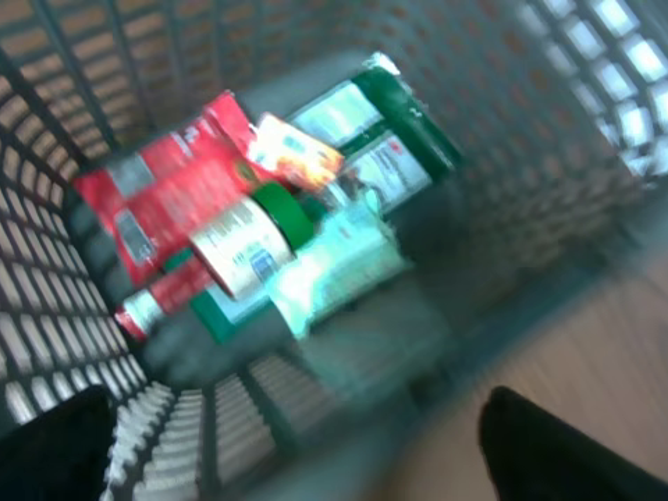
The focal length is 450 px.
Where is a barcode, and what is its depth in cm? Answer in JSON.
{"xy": [138, 244], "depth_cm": 37.3}
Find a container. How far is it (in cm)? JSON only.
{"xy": [7, 92], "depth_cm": 28.5}
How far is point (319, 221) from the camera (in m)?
0.417
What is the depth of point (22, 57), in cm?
27.2
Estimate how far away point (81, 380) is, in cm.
25.6
